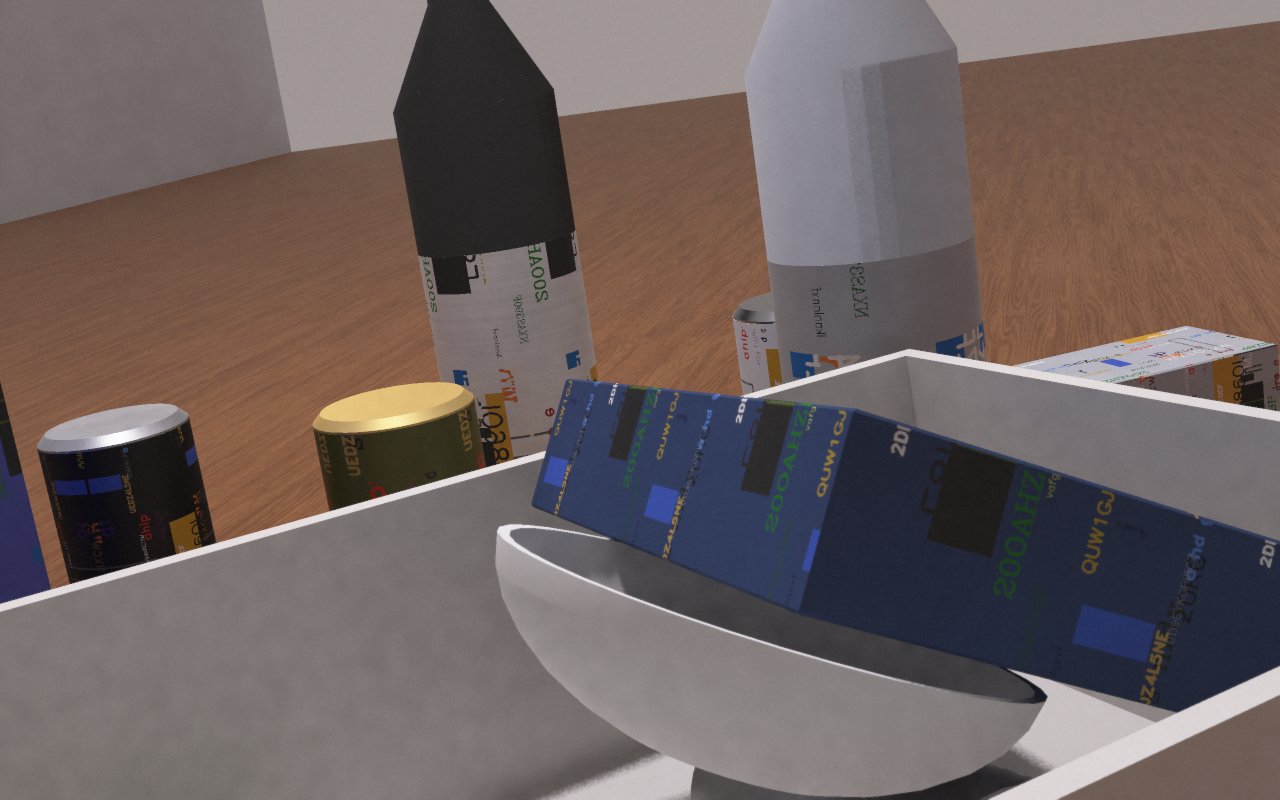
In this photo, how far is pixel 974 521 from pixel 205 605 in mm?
266

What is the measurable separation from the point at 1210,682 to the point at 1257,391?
1.478 feet

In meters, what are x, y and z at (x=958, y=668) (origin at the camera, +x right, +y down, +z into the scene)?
(0.084, 0.071, 0.415)

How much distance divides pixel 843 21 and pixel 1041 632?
1.124ft

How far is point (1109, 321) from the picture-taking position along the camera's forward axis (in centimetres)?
115.5

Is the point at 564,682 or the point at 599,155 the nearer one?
the point at 564,682

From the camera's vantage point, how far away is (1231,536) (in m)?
0.352

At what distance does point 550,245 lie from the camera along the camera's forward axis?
84.0 centimetres

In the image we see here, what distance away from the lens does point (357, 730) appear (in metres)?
0.524

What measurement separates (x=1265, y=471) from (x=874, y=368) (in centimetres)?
17.0

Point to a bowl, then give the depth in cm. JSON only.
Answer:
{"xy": [748, 681], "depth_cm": 31.7}

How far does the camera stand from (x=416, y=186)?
2.745 feet

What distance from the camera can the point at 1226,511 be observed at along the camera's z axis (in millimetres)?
491

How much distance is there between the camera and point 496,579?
541 millimetres

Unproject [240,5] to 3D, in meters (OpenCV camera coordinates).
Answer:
(-1.330, -1.313, 5.231)

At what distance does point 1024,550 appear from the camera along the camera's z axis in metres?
0.334

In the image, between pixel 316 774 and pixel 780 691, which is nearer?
pixel 780 691

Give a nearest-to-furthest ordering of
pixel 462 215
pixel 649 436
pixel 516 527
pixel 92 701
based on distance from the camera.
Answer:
pixel 516 527 < pixel 649 436 < pixel 92 701 < pixel 462 215
